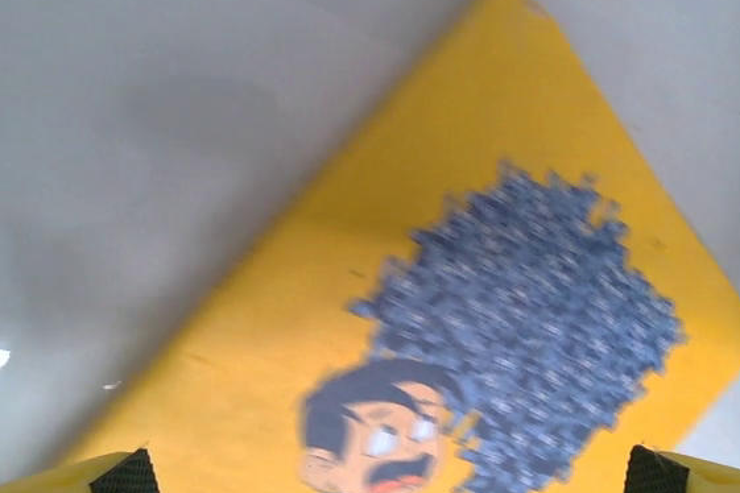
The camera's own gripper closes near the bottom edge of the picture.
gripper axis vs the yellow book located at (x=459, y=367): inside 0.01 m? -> No
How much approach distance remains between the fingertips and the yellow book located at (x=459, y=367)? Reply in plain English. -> Looks like 0.049 m.
